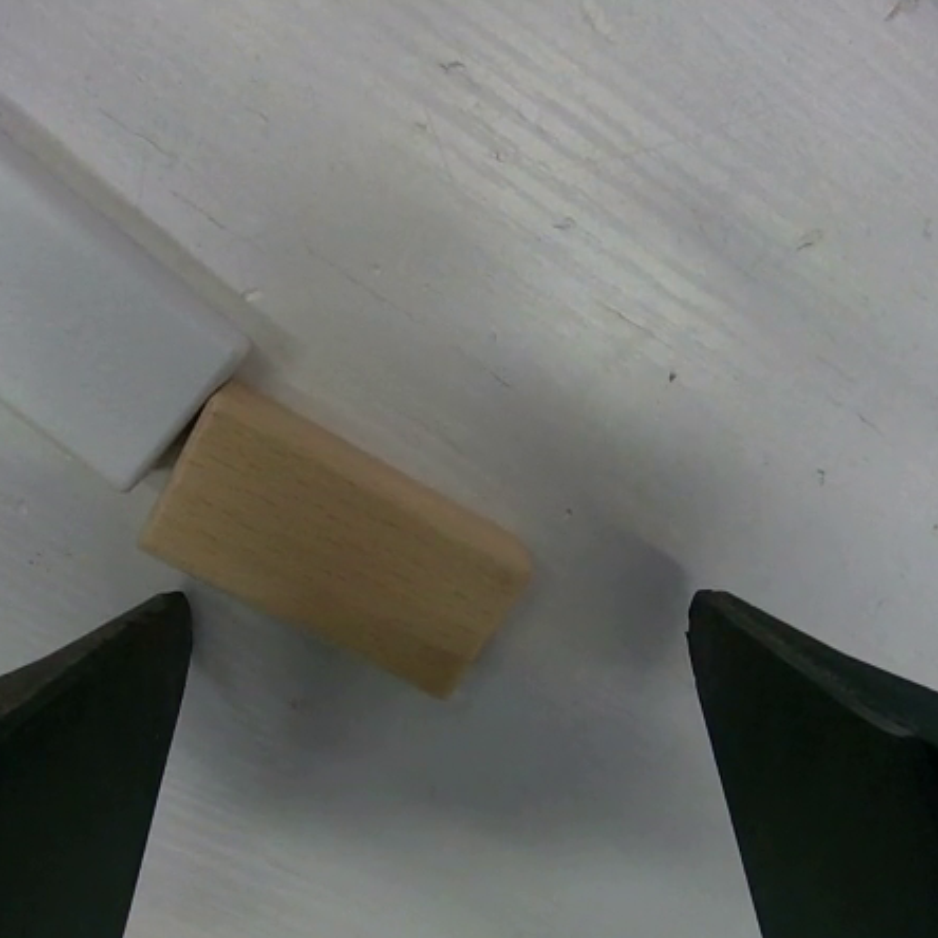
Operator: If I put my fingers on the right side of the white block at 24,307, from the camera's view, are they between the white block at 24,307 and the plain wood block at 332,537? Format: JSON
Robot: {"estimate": "yes"}
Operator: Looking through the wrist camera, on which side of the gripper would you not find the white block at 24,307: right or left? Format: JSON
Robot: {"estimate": "right"}
